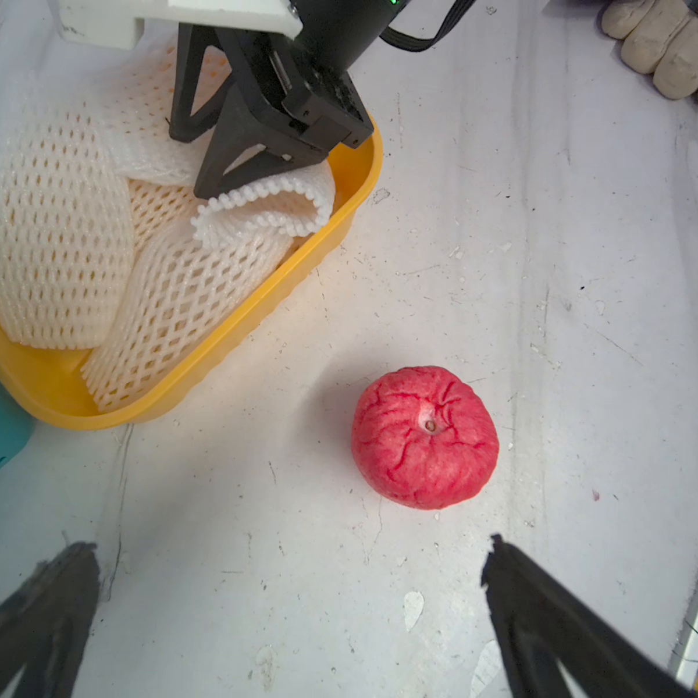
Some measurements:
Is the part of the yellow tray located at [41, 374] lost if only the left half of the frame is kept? No
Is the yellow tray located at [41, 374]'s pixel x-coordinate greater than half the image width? No
